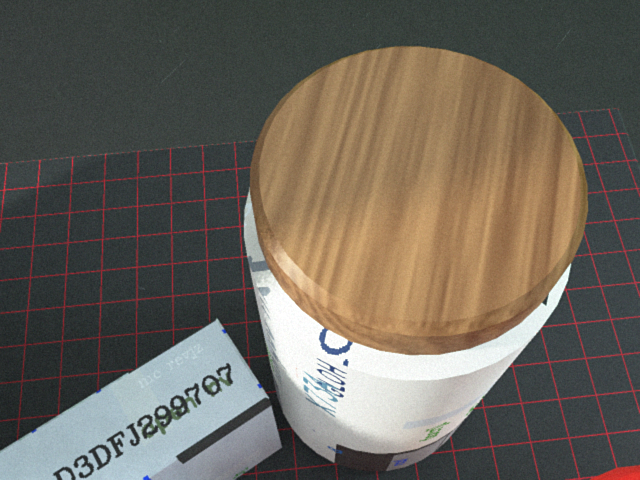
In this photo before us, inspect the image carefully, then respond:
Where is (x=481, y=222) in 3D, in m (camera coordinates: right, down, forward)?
(0.030, -0.003, 0.131)

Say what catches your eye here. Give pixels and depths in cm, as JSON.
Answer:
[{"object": "jar", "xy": [405, 245], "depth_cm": 12.9}]

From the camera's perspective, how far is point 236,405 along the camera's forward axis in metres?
0.187

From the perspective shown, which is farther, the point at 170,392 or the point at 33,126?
the point at 33,126

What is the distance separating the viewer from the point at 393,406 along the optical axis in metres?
0.158

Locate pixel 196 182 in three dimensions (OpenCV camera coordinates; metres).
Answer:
(-0.052, -0.024, 0.301)

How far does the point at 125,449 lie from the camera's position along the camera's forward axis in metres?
0.182

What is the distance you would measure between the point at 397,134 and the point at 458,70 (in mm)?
21

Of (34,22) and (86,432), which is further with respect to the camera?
(34,22)

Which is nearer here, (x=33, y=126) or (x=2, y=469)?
(x=2, y=469)

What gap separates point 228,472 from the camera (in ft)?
0.756

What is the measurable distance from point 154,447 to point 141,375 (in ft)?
0.064

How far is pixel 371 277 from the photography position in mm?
126

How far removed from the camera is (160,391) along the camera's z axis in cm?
18.8

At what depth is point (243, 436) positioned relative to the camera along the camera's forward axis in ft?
0.669

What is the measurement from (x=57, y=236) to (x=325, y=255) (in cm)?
19.4

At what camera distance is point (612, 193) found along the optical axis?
0.979 feet

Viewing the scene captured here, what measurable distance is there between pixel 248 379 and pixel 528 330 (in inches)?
3.15
